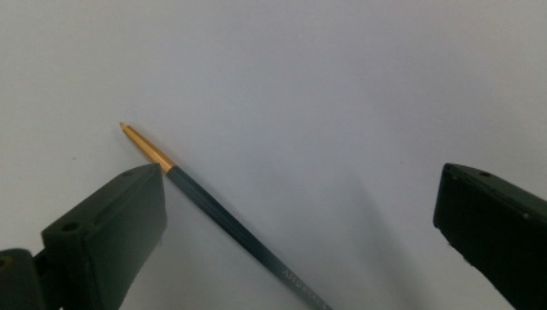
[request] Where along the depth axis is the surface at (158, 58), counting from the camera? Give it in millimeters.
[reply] About 159 mm
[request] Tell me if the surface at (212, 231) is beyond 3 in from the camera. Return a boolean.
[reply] True
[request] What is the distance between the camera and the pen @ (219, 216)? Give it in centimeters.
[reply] About 13.0 cm
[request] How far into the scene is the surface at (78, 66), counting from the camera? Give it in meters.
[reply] About 0.159 m
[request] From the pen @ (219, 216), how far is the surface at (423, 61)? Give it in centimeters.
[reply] About 13.7 cm
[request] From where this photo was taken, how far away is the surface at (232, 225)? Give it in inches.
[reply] About 5.1 in
